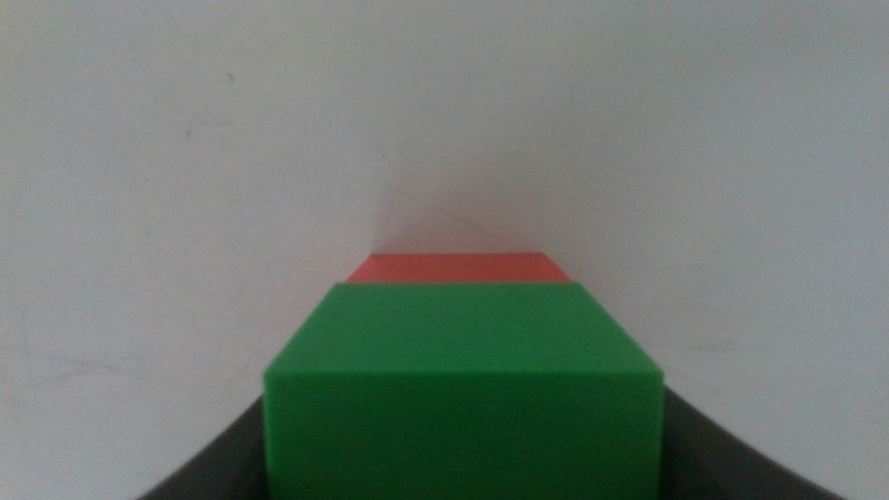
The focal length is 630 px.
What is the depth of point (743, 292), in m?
0.176
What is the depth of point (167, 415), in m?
0.186
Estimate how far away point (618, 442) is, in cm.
8.5
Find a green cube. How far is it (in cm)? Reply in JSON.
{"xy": [459, 390], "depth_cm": 8.5}
